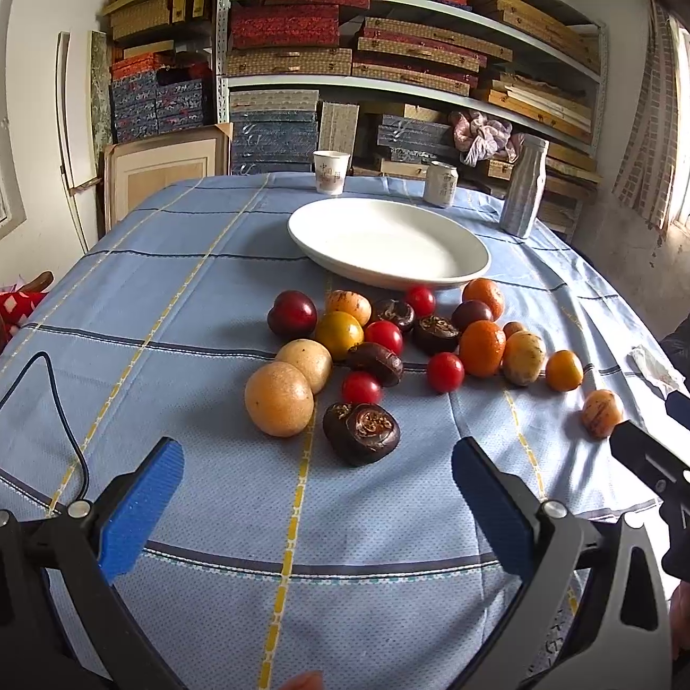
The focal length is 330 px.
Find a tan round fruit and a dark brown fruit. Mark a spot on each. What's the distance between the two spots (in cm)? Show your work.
Tan round fruit: at (278, 394), depth ≈ 18.8 cm
Dark brown fruit: at (372, 358), depth ≈ 21.8 cm
Offset across the image ≈ 6.4 cm
Depth offset = 21.8 − 18.8 = 3.0 cm
Distance = √(offset across the image² + depth offset²) = √(6.4² + 3.0²) = 7.1 cm
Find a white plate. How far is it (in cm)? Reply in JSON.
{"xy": [393, 245], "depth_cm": 41.3}
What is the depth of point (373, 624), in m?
0.112
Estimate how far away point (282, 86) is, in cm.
108.6
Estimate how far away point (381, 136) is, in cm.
120.3
